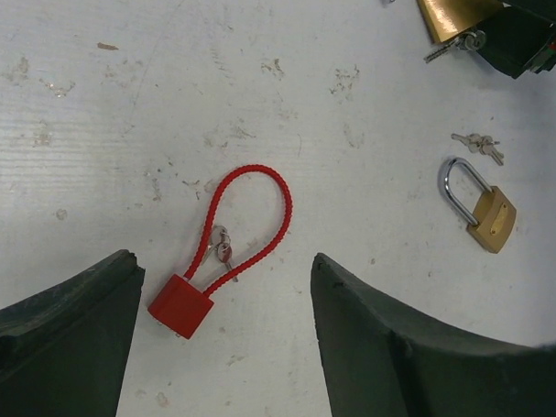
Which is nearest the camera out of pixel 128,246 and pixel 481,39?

pixel 128,246

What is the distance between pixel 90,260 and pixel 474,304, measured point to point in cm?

It comes to 39.2 cm.

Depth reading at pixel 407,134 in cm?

Looks like 38.4 cm.

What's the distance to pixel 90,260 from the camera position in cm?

24.1 cm from the camera.

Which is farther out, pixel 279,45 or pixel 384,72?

Pixel 384,72 is further away.

